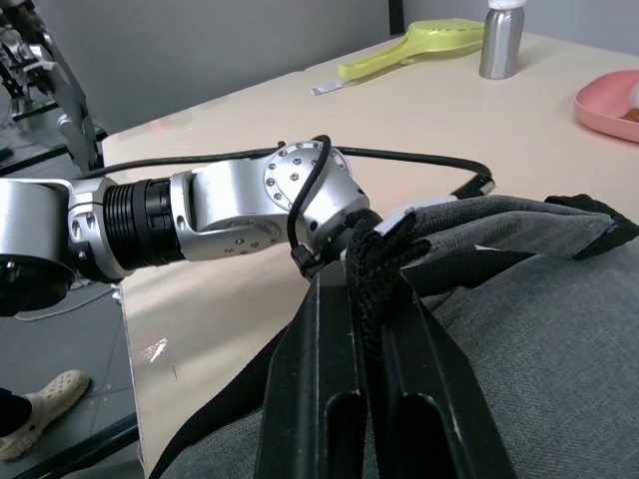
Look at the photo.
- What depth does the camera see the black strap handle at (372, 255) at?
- About 7 centimeters.
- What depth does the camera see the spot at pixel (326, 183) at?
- About 23 centimeters.
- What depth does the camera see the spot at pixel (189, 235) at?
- About 24 centimeters.
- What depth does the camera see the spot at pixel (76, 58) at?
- About 65 centimeters.
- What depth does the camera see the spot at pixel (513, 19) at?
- About 53 centimeters.
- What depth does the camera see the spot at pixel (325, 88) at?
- About 66 centimeters.
